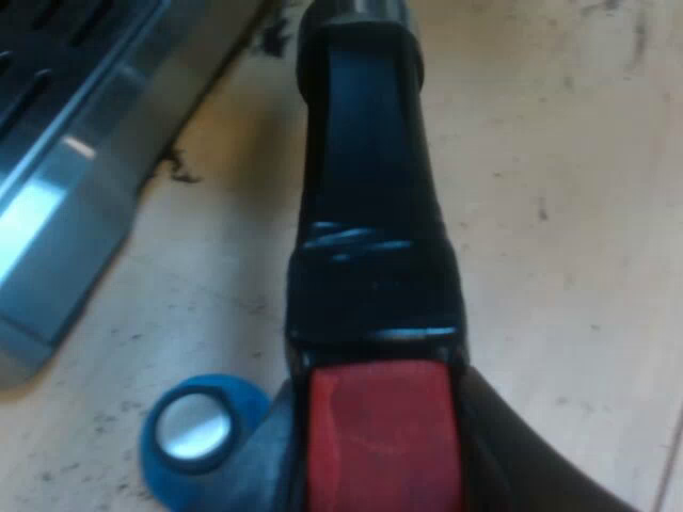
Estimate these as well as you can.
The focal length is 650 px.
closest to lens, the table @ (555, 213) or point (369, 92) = point (369, 92)
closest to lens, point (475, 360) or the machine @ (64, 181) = machine @ (64, 181)
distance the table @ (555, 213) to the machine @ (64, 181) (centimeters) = 20.1
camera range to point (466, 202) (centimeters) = 28.9
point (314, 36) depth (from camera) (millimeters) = 133
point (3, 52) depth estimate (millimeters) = 226
